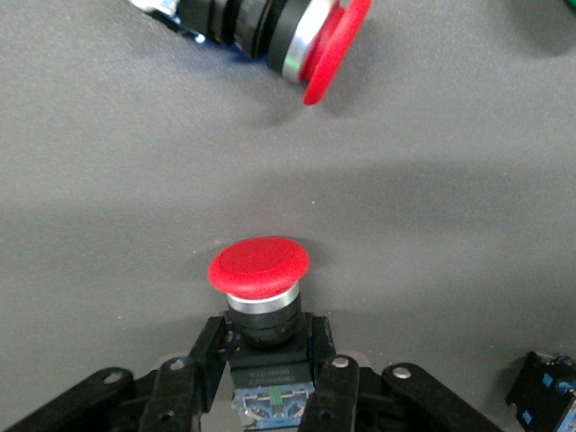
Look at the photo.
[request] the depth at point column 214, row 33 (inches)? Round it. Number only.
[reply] 4
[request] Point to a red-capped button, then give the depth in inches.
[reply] column 259, row 274, 5 inches
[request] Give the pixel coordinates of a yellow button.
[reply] not in view
